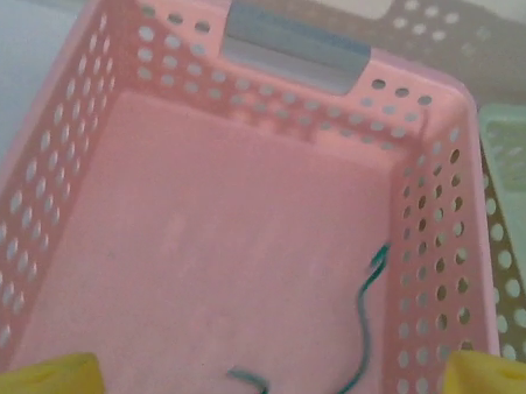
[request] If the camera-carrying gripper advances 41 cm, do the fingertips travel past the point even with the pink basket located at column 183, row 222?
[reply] yep
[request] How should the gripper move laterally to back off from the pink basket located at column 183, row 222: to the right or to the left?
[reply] right
